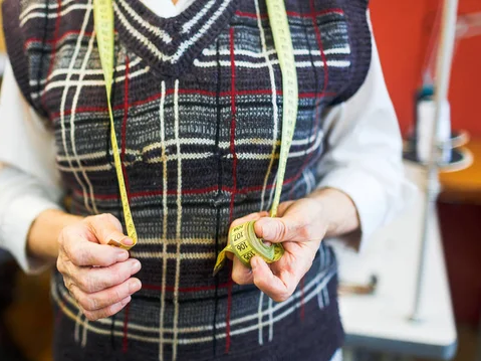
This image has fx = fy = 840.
The estimated width of the rolled measuring tape at <247, 246> is 51 mm.
Measured end to end, the rolled measuring tape at <247, 246> is approximately 75 mm.
The rolled measuring tape at <247, 246> lies at roughly 975 mm from the camera.
